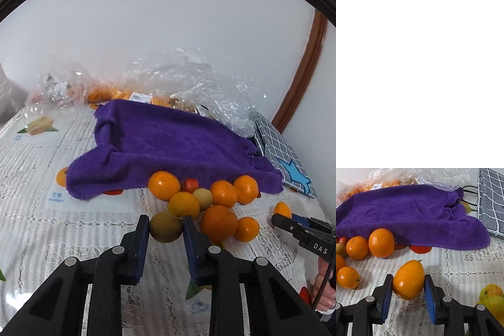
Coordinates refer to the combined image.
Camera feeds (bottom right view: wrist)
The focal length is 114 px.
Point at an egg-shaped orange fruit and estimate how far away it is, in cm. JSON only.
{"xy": [408, 280], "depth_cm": 9.6}
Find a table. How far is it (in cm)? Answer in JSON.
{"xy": [471, 270], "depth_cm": 13.3}
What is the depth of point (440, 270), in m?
0.142
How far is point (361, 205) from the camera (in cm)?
33.1
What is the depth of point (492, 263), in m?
0.132
